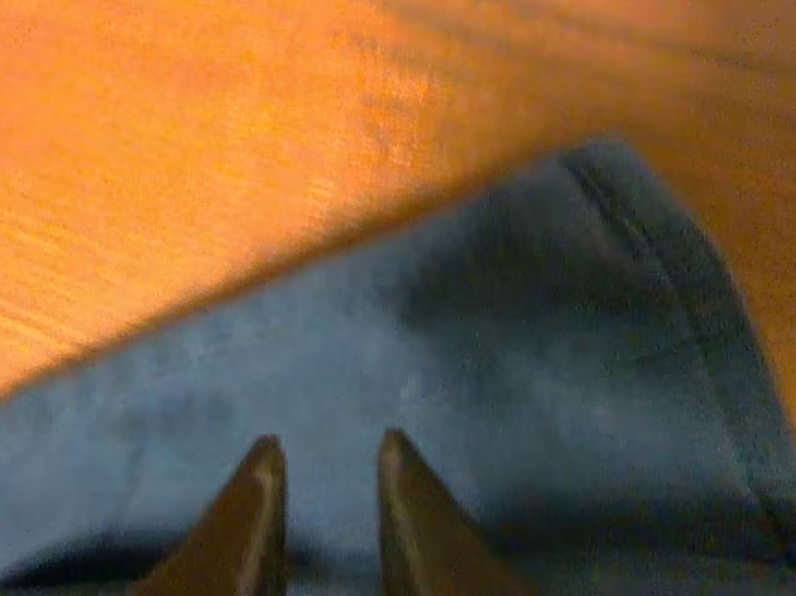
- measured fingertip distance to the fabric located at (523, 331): 80 millimeters
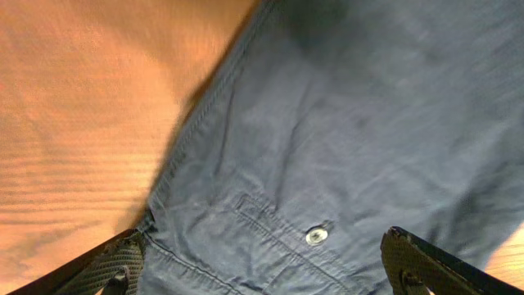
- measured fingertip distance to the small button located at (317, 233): 142 millimeters
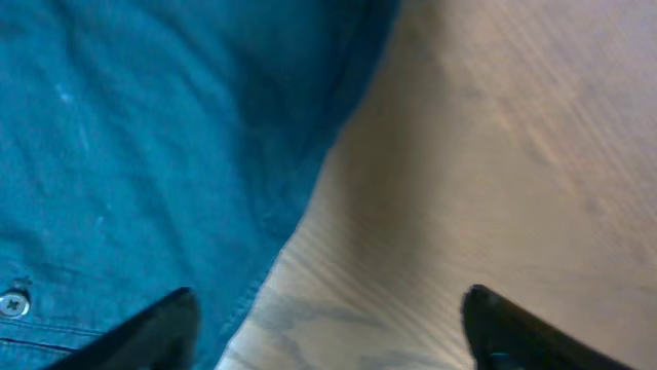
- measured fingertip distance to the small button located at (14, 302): 213 millimeters
